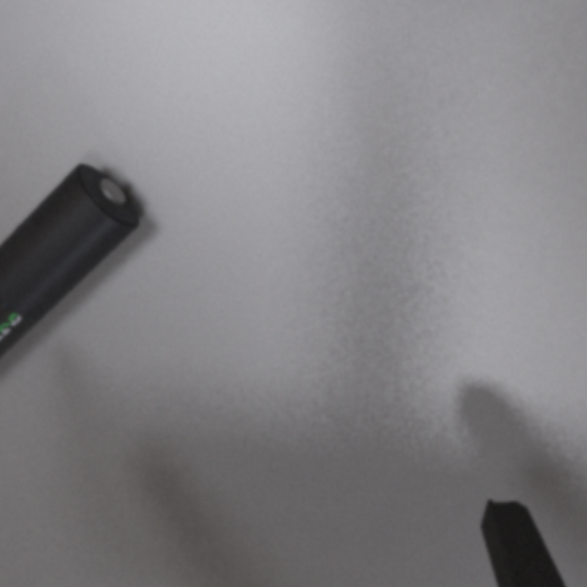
The arm's lateral step to align the jaws with the battery is 3.6 cm to the left.
The left-right offset of the point at column 510, row 343 with respect to the end effector is 4.7 cm to the right.
Seen from the camera, the battery lies at a depth of 14.4 cm.
Depth-wise, along the approach, the point at column 510, row 343 lies in front of the fingers by 3.3 cm.
